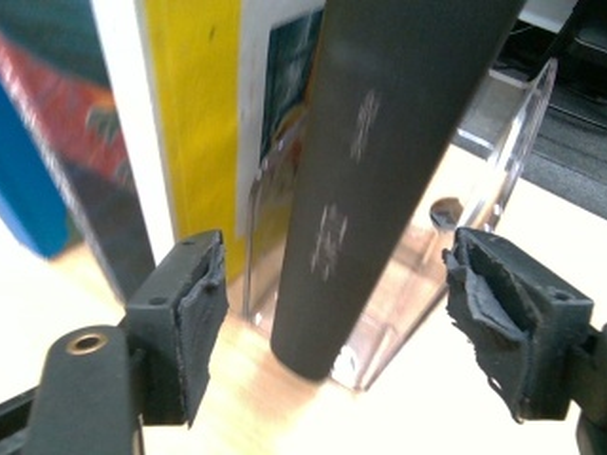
depth of the black book located at (378, 181): 11.9 centimeters
camera depth of pixel (376, 309): 26.2 centimeters
nearer the camera, pixel (545, 160) or pixel (414, 279): Pixel (414, 279)
3D distance between pixel (376, 309) and the black book located at (378, 181): 15.9 centimeters
